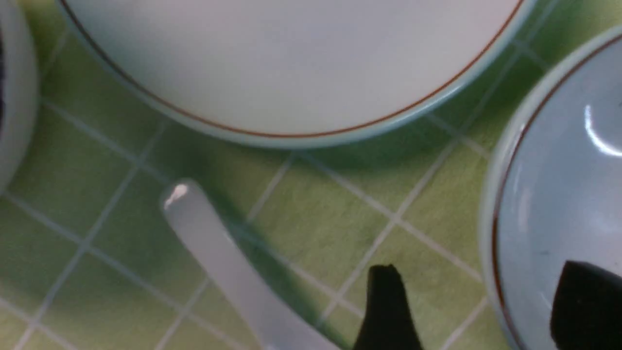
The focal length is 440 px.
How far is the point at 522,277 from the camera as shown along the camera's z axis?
16.8 cm

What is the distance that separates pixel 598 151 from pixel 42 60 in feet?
0.69

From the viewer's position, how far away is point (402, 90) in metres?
0.15

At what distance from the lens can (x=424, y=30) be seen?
154 mm

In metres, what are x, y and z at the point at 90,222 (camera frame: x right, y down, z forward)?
(-0.091, 0.016, 0.175)

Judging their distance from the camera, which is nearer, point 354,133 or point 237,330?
point 354,133

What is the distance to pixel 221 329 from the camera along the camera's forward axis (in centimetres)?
17.9

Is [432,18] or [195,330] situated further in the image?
[195,330]

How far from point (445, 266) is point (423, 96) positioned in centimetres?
6.9

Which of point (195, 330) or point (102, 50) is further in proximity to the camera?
point (195, 330)

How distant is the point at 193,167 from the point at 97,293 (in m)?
0.07

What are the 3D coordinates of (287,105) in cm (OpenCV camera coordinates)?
(-1.1, -2.7, 15.5)

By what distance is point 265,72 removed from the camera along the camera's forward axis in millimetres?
158

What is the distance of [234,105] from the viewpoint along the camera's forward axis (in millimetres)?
154

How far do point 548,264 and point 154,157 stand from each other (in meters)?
0.16

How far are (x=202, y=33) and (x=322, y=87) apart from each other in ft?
0.16

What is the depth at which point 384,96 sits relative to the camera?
15.2 centimetres

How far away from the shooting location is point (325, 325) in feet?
0.58

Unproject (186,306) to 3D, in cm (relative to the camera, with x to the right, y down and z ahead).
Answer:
(-5.4, 5.0, 17.8)

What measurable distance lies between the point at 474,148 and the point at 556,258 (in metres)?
0.05

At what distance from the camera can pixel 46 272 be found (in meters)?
0.18
